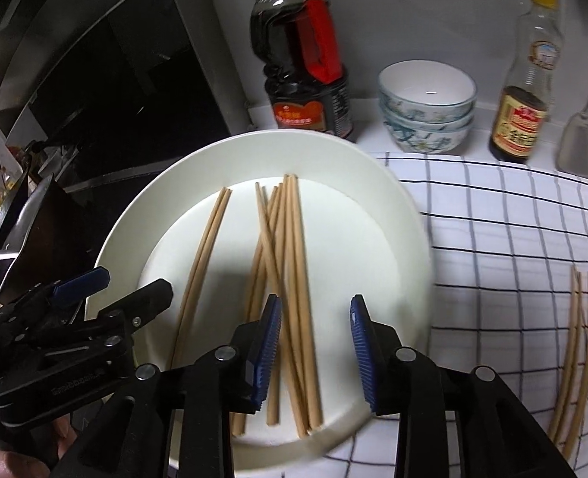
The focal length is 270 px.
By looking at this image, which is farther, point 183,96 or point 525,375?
point 183,96

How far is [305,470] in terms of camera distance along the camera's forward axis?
145 mm

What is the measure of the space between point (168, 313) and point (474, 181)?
0.35 m

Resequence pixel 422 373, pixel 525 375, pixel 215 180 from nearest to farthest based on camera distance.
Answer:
pixel 422 373 → pixel 525 375 → pixel 215 180

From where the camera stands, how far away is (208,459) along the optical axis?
0.129 ft

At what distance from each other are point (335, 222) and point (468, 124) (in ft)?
0.64

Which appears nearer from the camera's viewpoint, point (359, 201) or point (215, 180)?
point (359, 201)

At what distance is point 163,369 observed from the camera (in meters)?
0.20

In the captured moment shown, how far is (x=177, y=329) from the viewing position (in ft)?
0.70

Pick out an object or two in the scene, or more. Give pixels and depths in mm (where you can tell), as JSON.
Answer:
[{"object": "grey spatula", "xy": [581, 139]}, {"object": "small sauce bottle", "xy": [525, 91]}, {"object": "white plate", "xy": [391, 191], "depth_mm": 184}, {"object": "checked cloth", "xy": [508, 251], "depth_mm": 202}, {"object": "dark soy sauce jug", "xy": [305, 61], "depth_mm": 239}]

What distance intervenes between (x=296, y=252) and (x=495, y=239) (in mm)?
202

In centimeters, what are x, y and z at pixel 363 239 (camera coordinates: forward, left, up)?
(22.3, -6.0, 0.0)

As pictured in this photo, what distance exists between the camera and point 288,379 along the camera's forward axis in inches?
6.63

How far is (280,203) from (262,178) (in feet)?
0.16

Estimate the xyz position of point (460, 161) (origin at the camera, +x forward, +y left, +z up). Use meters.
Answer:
(0.256, -0.191, 0.092)

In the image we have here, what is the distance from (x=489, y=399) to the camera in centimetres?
4.8

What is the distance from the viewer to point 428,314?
0.406 feet

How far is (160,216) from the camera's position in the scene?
27.6 cm
